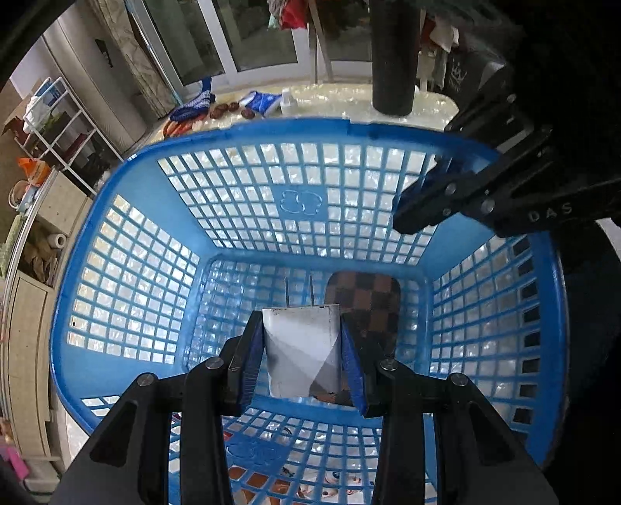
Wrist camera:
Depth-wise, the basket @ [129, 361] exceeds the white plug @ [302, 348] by 3.5 centimetres.
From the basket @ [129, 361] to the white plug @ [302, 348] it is 14.7 centimetres.
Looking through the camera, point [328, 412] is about 16.1 centimetres away.
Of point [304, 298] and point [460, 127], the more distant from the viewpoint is point [304, 298].
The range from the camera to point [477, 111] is 9.5 centimetres.
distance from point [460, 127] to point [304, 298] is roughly 18.1 centimetres
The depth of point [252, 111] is 33.0 centimetres.
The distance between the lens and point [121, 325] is 13.6 centimetres.
